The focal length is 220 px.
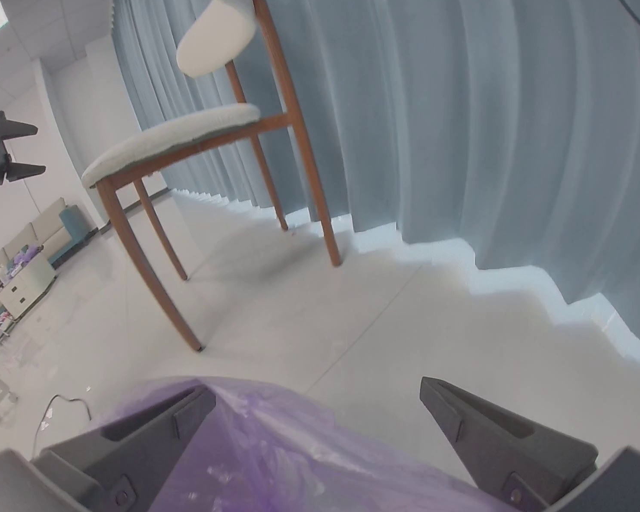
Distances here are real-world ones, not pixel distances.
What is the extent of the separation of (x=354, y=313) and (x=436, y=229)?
30.3 cm

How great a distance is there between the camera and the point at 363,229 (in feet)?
2.214

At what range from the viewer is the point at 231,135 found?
429mm

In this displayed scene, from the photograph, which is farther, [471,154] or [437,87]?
[471,154]

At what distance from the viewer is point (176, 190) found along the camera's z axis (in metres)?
2.566

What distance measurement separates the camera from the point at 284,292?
0.575 meters

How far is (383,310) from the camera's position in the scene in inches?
18.11

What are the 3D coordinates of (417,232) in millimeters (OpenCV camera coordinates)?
(247, -64, 541)

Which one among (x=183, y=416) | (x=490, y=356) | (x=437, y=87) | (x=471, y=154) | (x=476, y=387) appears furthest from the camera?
(x=471, y=154)

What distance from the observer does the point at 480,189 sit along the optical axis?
41.2 cm

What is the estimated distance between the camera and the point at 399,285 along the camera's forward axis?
510 millimetres

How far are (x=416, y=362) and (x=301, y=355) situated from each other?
21.9 centimetres

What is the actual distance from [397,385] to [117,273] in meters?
1.476

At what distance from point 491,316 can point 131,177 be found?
735mm

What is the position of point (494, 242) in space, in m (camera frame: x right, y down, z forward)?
(0.359, -0.036, 0.388)

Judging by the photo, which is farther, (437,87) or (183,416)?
(437,87)

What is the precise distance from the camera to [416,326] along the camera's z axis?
40.6 cm

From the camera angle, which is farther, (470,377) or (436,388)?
(470,377)

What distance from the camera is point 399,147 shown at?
0.452 m

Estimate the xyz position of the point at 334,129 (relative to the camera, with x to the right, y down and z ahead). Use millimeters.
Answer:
(42, -369, 606)

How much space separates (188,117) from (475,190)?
58.2 centimetres

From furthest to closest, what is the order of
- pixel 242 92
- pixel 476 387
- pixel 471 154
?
pixel 242 92
pixel 471 154
pixel 476 387

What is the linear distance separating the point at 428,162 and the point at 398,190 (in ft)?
0.526
